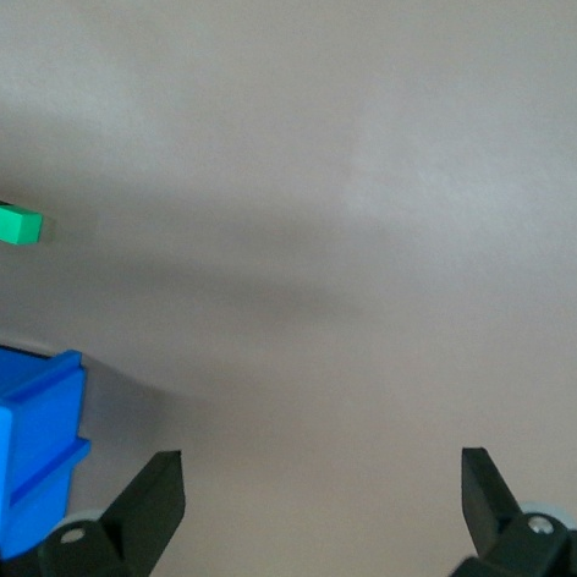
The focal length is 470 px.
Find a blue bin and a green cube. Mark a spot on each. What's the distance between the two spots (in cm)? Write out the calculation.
Blue bin: at (21, 399), depth ≈ 46.6 cm
Green cube: at (15, 225), depth ≈ 51.8 cm
Offset across the image ≈ 18.5 cm
Depth offset = 51.8 − 46.6 = 5.2 cm
Distance = √(offset across the image² + depth offset²) = √(18.5² + 5.2²) = 19.2 cm
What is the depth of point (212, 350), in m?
0.57
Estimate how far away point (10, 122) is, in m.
0.54
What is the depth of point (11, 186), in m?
0.55
